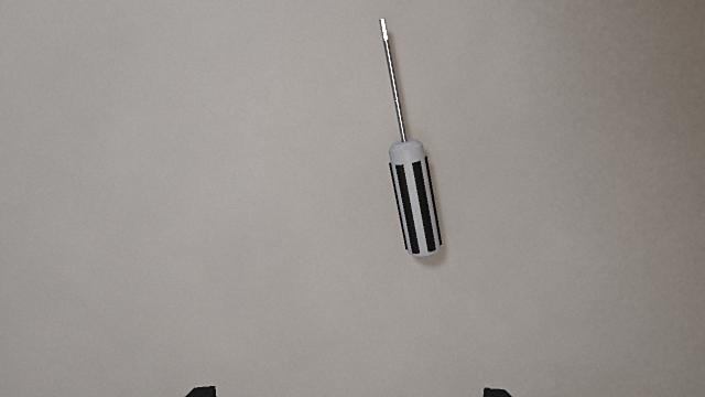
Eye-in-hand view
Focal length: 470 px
Q: Give the sideways, vertical and forward/back distances from the fingertips to the screwdriver. [cm] Return JSON. Use signs: + is right and down and forward.
A: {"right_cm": 3.1, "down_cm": -2.6, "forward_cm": 13.1}
Q: Give the sideways, vertical and forward/back distances from the fingertips to the spot at 345,61. [cm] Return JSON. Count right and down and forward as positive.
A: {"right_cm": -0.3, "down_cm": -8.6, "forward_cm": 15.0}
Q: what depth is the spot at 247,266 at
[cm] Return JSON.
A: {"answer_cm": 27.5}
